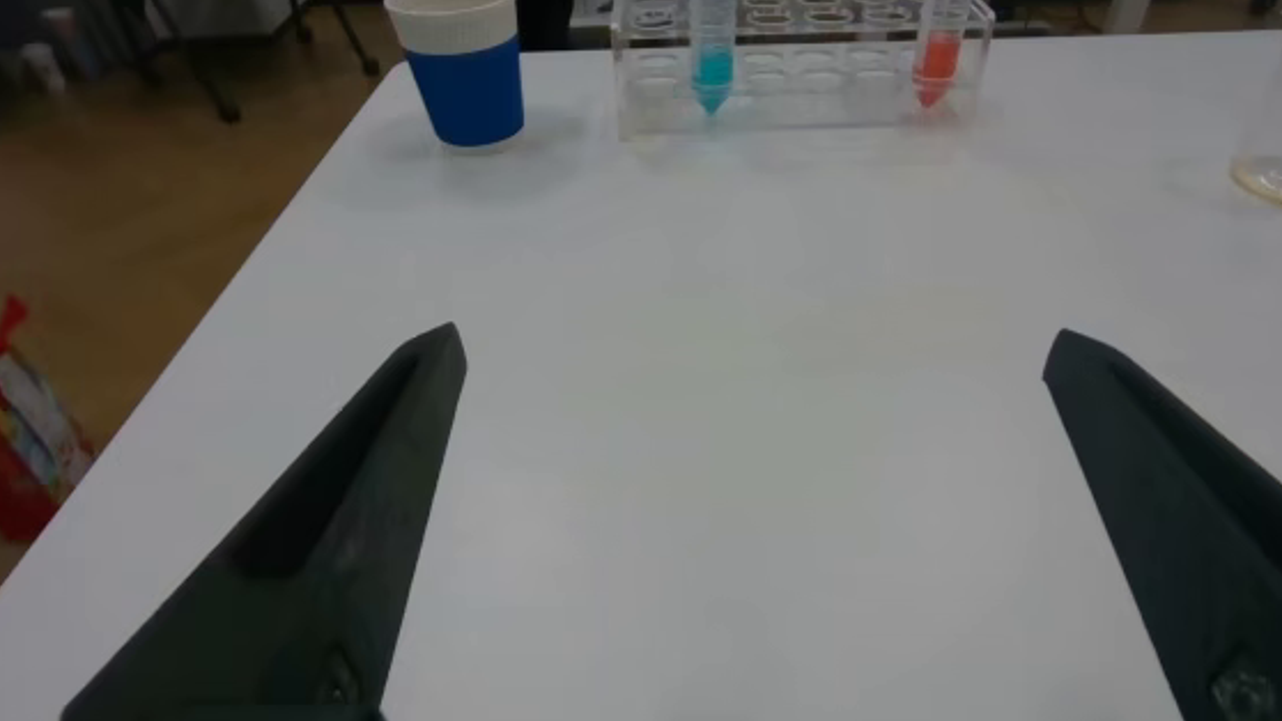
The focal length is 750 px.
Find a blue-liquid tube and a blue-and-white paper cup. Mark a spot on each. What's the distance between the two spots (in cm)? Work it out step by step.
Blue-liquid tube: pixel (713, 8), depth ≈ 45.1 cm
Blue-and-white paper cup: pixel (476, 92), depth ≈ 45.3 cm
Difference across the image ≈ 15.4 cm
Depth difference = 45.3 - 45.1 = 0.2 cm
Straight-line distance = √(difference across the image² + depth difference²) = √(15.4² + 0.2²) = 15.4 cm
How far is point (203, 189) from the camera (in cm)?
195.1
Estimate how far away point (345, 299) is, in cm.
37.4
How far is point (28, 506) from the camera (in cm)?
106.9
